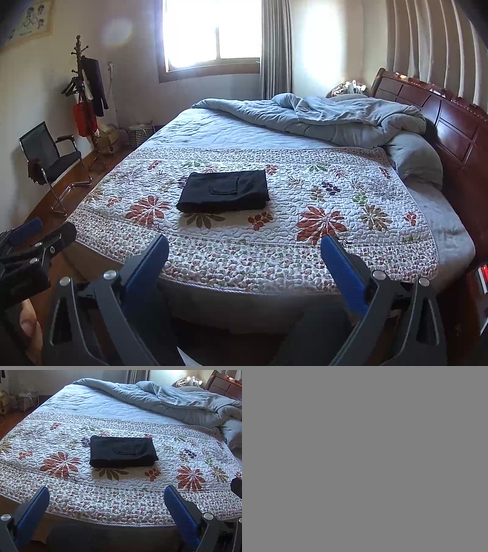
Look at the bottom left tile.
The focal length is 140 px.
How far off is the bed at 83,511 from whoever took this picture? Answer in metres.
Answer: 0.438 metres
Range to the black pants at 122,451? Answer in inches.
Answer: 25.8 inches
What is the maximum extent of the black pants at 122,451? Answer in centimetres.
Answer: 30.9 centimetres
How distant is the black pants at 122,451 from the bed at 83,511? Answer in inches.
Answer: 12.7 inches
